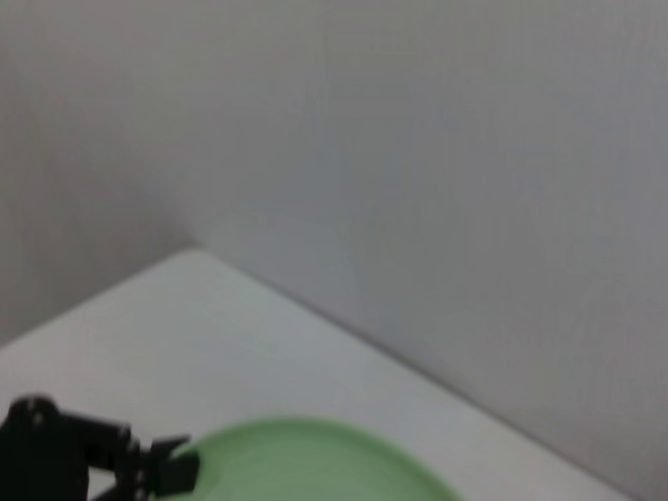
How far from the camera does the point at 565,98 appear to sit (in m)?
0.36

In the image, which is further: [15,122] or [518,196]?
[15,122]

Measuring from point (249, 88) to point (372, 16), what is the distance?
0.501ft

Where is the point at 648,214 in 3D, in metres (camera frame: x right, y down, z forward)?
(0.175, -0.021, 0.362)

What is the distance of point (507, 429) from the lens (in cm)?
52.8

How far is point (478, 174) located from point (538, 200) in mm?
43

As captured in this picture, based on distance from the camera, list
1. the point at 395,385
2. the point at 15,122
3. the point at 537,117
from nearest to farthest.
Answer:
the point at 537,117 → the point at 395,385 → the point at 15,122

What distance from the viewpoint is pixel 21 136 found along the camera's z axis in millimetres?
810

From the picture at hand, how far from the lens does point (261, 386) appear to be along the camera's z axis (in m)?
0.56

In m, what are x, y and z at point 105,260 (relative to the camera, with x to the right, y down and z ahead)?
(-0.367, 0.013, 0.994)

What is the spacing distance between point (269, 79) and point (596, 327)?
0.30 meters

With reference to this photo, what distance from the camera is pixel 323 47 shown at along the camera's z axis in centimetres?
44.7

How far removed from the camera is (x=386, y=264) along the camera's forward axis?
54.6cm

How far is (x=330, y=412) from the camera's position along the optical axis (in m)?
0.54

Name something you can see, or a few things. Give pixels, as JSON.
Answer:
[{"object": "plate", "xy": [314, 460]}]

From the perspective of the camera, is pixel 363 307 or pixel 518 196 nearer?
pixel 518 196

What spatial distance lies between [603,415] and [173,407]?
13.75 inches

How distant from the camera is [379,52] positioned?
1.379 ft
